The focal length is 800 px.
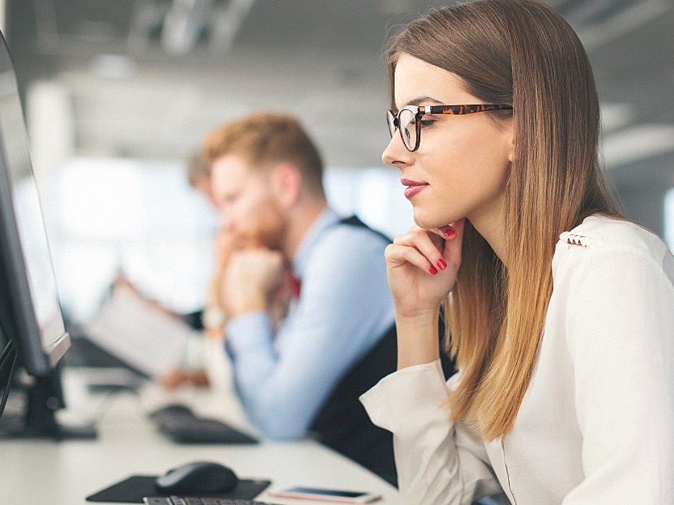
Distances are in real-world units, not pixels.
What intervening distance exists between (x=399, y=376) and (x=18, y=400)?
1.45m

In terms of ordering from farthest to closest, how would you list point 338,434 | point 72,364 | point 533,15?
point 72,364, point 338,434, point 533,15

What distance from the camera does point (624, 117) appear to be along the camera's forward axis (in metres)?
9.34

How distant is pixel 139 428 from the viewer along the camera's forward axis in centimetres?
203

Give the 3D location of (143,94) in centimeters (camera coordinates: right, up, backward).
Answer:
(-209, 171, -856)

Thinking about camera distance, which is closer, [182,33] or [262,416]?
[262,416]

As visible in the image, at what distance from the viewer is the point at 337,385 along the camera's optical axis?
1919 millimetres

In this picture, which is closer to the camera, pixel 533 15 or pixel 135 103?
pixel 533 15

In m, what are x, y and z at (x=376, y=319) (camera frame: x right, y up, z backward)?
(0.10, -0.17, -1.97)

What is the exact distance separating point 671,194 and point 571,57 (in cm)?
1338

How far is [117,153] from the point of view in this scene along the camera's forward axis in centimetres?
1104

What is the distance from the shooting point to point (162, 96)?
858 cm

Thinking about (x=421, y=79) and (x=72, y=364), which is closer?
(x=421, y=79)

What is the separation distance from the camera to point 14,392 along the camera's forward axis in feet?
7.73

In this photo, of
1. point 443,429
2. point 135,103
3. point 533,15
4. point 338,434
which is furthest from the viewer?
point 135,103

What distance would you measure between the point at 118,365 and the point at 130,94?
6.26 m

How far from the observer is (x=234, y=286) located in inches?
89.3

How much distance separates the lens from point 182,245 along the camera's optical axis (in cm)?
1217

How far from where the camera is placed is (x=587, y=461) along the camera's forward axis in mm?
791

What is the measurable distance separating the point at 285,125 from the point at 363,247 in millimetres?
611

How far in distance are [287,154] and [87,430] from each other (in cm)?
98

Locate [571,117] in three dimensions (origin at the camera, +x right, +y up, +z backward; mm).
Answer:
(294, 170, -1009)

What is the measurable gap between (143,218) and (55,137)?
12.2 ft
